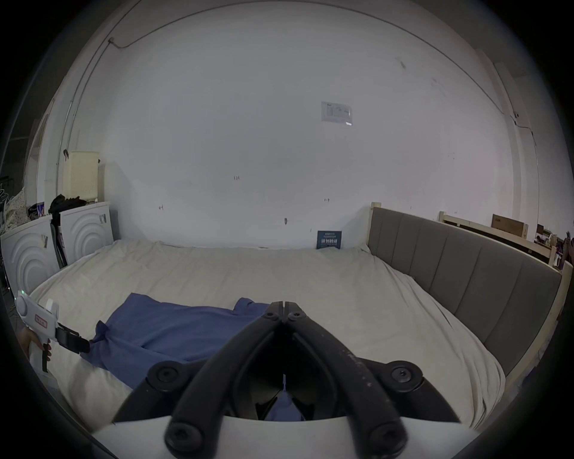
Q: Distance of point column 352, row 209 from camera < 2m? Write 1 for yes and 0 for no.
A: 1
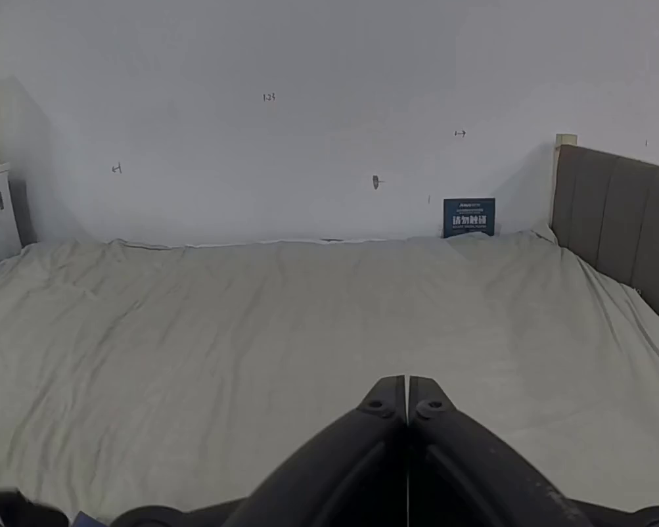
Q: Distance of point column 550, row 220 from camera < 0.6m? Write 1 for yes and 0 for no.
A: 0
